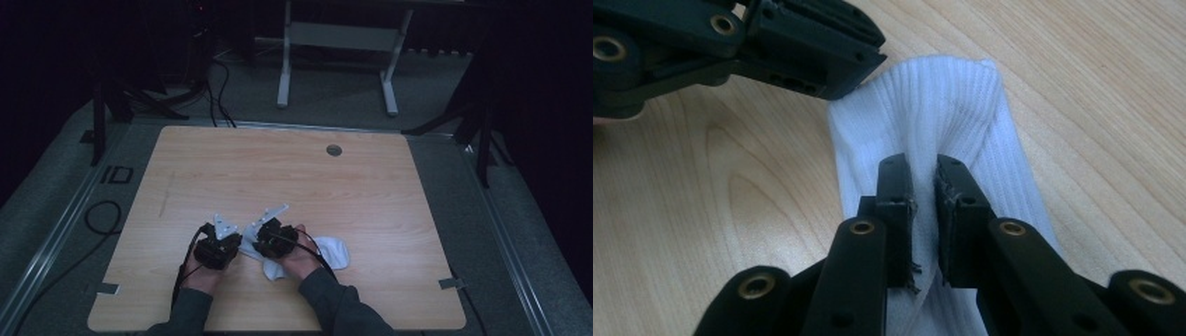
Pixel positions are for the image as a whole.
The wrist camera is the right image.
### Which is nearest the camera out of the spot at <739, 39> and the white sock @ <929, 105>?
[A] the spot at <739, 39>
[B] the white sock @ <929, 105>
A

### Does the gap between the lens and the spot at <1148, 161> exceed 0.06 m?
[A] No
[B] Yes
B

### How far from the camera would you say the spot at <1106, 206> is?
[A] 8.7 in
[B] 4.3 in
B

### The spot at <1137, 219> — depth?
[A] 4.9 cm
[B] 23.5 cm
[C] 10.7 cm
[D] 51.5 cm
C

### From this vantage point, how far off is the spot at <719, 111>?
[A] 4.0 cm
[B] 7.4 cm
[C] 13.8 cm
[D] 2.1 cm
C

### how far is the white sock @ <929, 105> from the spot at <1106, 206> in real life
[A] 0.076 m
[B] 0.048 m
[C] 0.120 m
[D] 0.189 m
A

